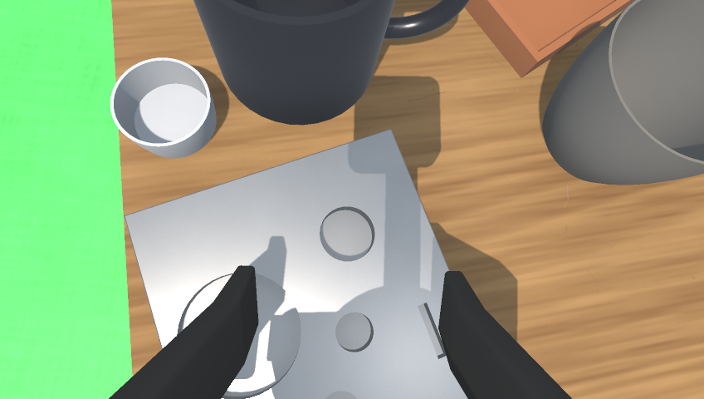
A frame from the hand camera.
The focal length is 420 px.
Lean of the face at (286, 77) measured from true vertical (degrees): 0
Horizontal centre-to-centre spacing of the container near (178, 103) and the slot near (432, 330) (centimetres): 15.2
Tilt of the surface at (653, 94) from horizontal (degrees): 75
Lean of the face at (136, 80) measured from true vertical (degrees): 3
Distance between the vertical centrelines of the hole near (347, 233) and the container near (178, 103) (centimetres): 10.0
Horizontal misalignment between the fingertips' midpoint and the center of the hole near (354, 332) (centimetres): 1.4
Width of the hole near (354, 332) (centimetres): 1.5
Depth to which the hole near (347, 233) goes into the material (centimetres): 0.8
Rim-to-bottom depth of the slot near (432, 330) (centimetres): 0.6
